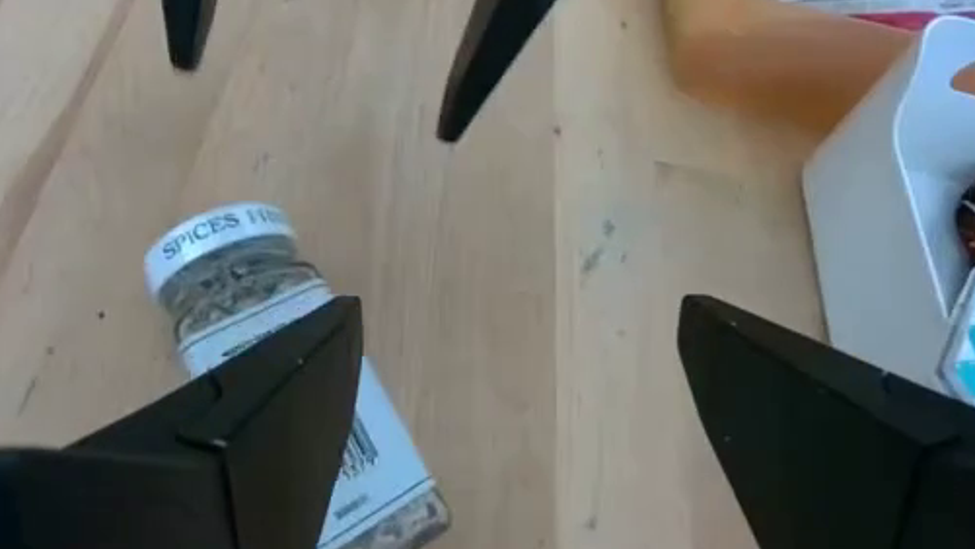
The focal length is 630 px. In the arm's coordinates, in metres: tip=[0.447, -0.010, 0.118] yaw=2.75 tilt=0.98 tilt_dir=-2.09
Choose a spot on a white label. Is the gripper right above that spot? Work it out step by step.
White label: pixel (384, 477)
Going straight down, the gripper lands at: (426, 467)
Error right in the picture ≈ -0.017 m
Error up in the picture ≈ -0.012 m
Picture right, in the arm's axes = (cos(yaw), sin(yaw)) = (cos(2.75), sin(2.75)) = (-0.924, 0.382)
Picture up, in the arm's axes = (-sin(yaw), cos(yaw)) = (-0.382, -0.924)
Move = error right · picture right + error up · picture up = -0.017 · (-0.924, 0.382) + (-0.012) · (-0.382, -0.924) = (0.020, 0.005) m
Goal = tip + move = (0.447, -0.010) + (0.020, 0.005) = (0.467, -0.005) m
Length of the move = √(0.020² + 0.005²) = 0.021 m
Lined up (within 0.02 m)? 0.021 ≥ 0.02, so no
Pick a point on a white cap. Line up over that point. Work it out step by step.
White cap: pixel (242, 220)
Going straight down, the gripper lands at: (426, 467)
Error right in the picture ≈ -0.062 m
Error up in the picture ≈ 0.054 m
Picture right, in the arm's axes = (cos(yaw), sin(yaw)) = (cos(2.75), sin(2.75)) = (-0.924, 0.382)
Picture up, in the arm's axes = (-sin(yaw), cos(yaw)) = (-0.382, -0.924)
Move = error right · picture right + error up · picture up = -0.062 · (-0.924, 0.382) + 0.054 · (-0.382, -0.924) = (0.037, -0.074) m
Goal = tip + move = (0.447, -0.010) + (0.037, -0.074) = (0.484, -0.084) m
Length of the move = √(0.037² + (-0.074)²) = 0.083 m
Lined up already (within 0.02 m)? 0.083 ≥ 0.02, so no
